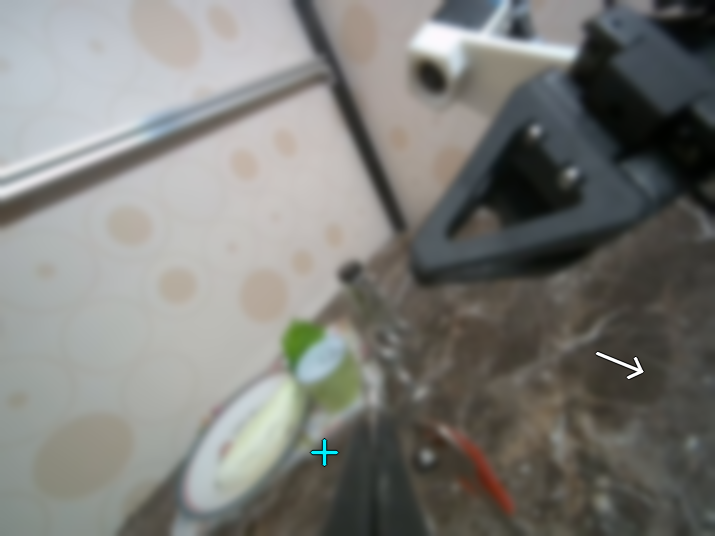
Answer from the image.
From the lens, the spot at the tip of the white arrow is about 25.2 centimetres away.
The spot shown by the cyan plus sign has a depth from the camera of 35.9 centimetres.
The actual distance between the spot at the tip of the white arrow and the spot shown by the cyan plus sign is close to 33.1 centimetres.
